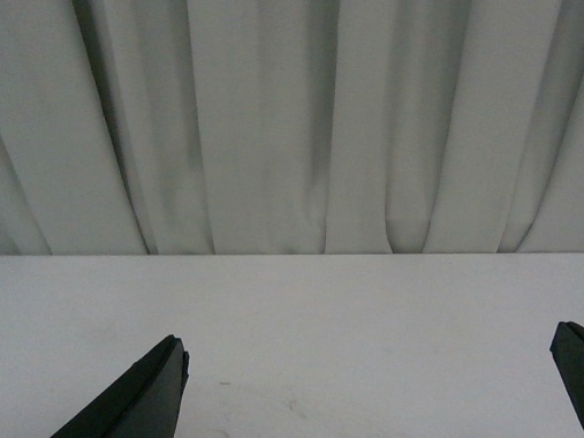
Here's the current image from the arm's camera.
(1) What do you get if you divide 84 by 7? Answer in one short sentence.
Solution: 84 divided by 7 is 12.
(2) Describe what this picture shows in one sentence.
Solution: Two dark gripper fingers reach in from the bottom of the view over a bare, pale surface, with a light grey curtain hanging behind it.
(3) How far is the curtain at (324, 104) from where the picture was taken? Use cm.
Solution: 47.8 cm
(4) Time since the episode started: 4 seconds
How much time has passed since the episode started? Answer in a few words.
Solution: 4 seconds
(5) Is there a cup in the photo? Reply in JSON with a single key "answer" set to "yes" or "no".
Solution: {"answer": "no"}
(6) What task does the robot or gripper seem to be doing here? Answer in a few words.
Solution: No clear task; gripper is empty
